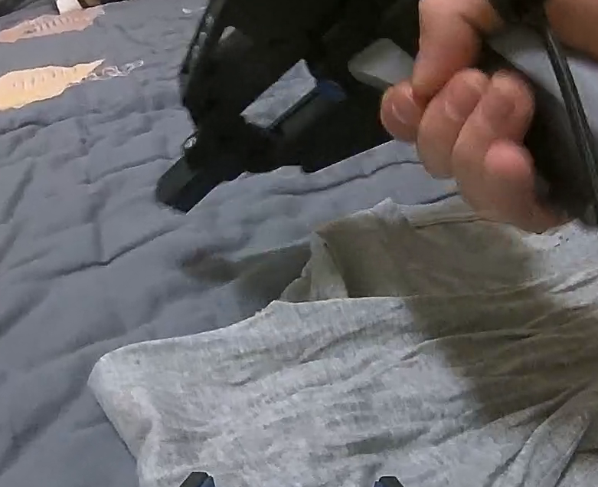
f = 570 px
- What's the distance to the point at (268, 245) from the camera position?
- 32.3 centimetres
- Check whether the distance from the camera to the point at (544, 474) exceeds 8 centimetres.
- yes
- Estimate how far from the lens the point at (74, 201) is.
- 38.5 centimetres
- Find the distance between the point at (551, 100) and the camera.
- 13.5 centimetres
- Report the depth value at the point at (96, 49).
- 83.5 centimetres
- The point at (74, 201) from the point at (96, 49), distance?
- 55.4 centimetres
